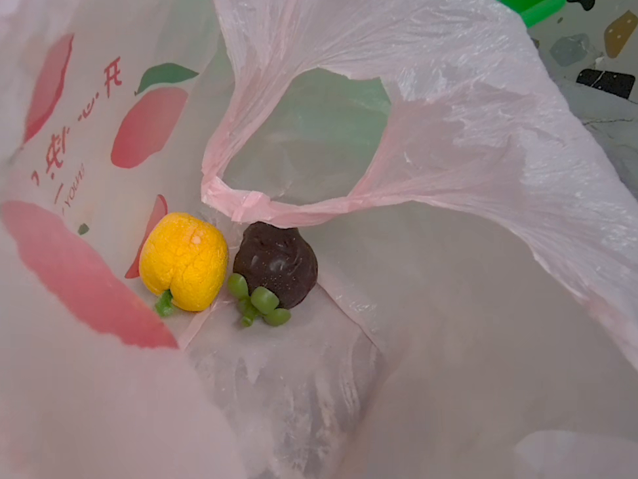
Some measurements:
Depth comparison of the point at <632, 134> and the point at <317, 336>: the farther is the point at <632, 134>.
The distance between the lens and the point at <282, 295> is three hundred two millimetres.
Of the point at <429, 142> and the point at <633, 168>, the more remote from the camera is the point at <633, 168>.
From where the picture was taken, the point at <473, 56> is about two hundred millimetres away.
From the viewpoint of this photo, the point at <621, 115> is five hundred forty-seven millimetres away.
